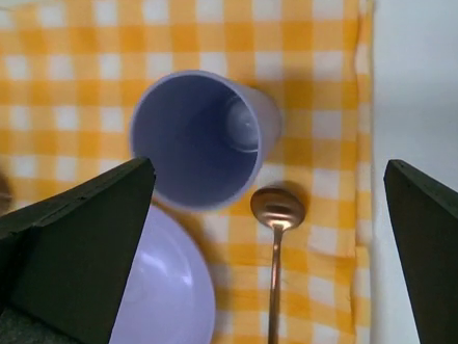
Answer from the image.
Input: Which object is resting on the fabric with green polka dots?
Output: The fabric is yellow-and-white checked, not green polka-dotted.
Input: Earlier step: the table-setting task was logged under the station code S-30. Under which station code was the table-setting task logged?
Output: The task was logged under station code S-30.
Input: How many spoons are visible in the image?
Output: One spoon.
Input: How far across, left or right, is the cup at <201, 137> from the jaws?
Output: left 0.061 m
Input: Give me the side offset to the checked cloth at <46, 46>, measured from the fingertips.
Output: left 0.229 m
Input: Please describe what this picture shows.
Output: The picture shows a lavender cup, part of a lavender dish and a copper-coloured spoon on a yellow-and-white checked cloth, with dark gripper fingers at both sides.
Input: What's the camera's distance to the checked cloth at <46, 46>?
Output: around 0.398 m
